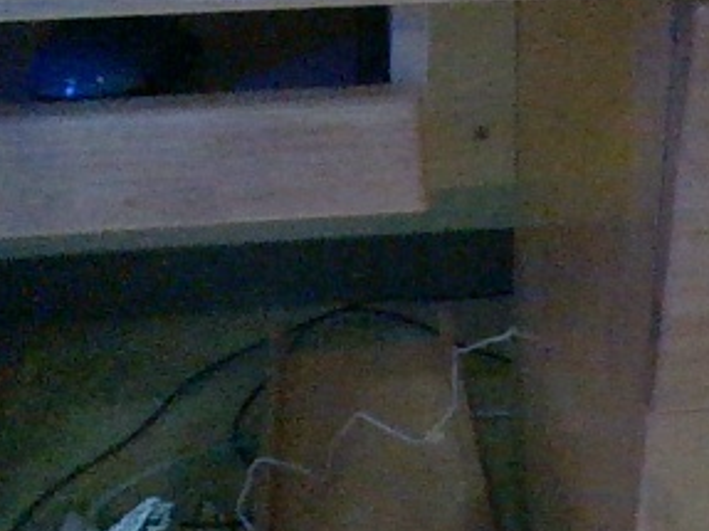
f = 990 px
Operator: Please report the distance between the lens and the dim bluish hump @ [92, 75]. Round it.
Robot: 39 cm.
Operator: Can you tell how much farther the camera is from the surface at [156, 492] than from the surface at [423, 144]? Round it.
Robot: 94 cm.
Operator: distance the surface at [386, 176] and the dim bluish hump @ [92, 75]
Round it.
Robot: 12 cm.
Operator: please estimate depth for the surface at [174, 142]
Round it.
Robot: 39 cm.
